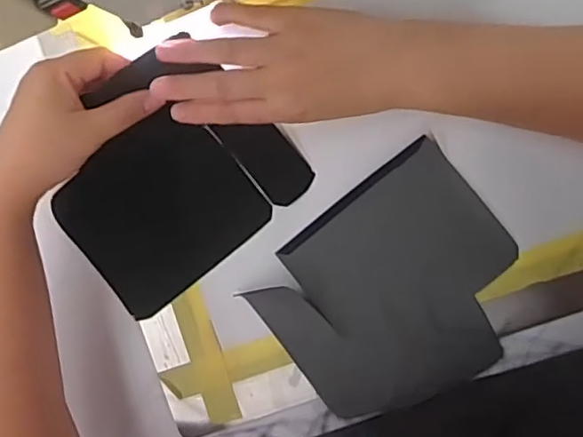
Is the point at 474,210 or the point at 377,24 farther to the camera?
the point at 474,210

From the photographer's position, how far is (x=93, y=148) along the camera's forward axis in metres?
0.393

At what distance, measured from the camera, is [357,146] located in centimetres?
42.4

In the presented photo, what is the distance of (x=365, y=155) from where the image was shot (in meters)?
0.423

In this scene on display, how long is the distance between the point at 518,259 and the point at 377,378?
0.126 metres

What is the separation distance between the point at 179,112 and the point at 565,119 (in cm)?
25.0

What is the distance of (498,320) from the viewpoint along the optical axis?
1.348ft

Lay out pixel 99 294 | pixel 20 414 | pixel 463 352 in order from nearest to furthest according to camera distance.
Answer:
pixel 20 414 → pixel 463 352 → pixel 99 294

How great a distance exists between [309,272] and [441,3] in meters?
0.218

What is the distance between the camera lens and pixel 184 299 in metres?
0.443

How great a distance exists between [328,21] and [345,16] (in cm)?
1.2

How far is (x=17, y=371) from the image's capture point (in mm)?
374

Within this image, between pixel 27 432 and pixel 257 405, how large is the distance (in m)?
0.150

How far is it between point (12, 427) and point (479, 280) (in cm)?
31.3

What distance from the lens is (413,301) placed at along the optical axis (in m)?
0.418

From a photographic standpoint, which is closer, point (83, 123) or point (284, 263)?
point (83, 123)

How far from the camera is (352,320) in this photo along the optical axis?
0.420 meters

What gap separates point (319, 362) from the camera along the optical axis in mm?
422

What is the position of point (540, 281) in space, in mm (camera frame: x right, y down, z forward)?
(168, 42, 406)

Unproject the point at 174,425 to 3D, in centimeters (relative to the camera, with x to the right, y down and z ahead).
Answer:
(-8.5, 15.1, 44.0)

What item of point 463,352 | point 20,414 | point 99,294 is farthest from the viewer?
point 99,294

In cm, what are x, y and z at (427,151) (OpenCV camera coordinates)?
(9.3, -4.6, 41.3)

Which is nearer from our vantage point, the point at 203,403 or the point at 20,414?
the point at 20,414
